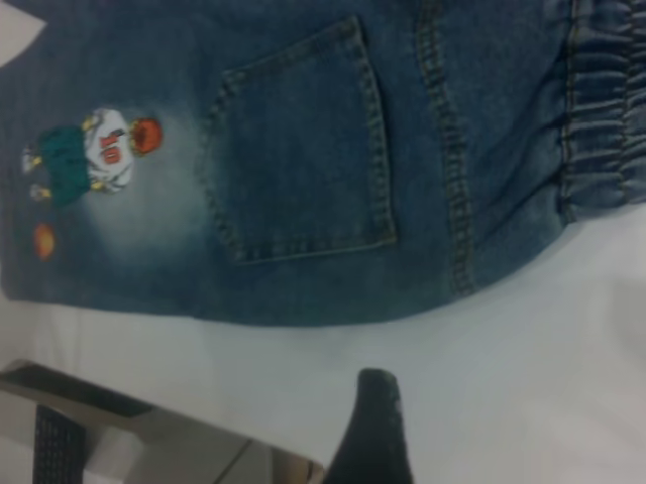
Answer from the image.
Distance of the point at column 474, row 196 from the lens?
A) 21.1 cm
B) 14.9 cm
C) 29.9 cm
C) 29.9 cm
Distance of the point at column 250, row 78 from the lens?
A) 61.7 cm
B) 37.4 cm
B) 37.4 cm
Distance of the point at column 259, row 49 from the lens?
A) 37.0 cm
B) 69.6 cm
A) 37.0 cm
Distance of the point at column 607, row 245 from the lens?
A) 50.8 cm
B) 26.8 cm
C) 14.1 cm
B) 26.8 cm
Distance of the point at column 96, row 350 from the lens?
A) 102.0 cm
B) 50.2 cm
B) 50.2 cm
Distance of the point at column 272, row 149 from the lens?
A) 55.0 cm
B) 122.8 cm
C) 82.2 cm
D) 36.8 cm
D) 36.8 cm
